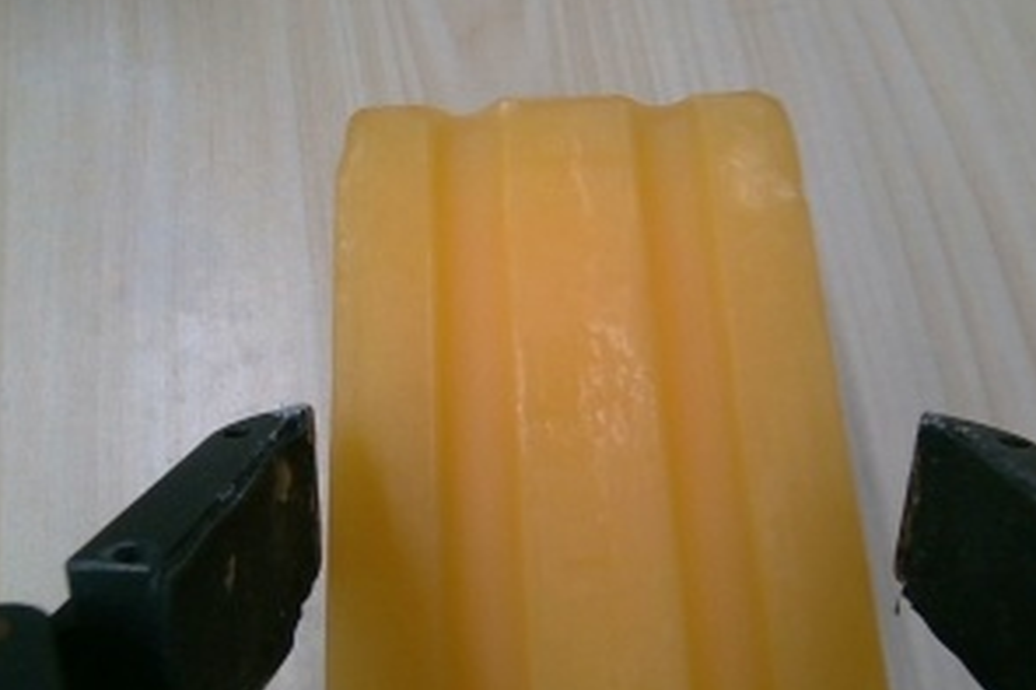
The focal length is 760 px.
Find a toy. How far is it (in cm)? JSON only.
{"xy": [589, 446], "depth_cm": 10.2}
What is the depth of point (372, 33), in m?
0.226
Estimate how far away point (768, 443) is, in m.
0.102
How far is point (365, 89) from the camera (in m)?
0.221
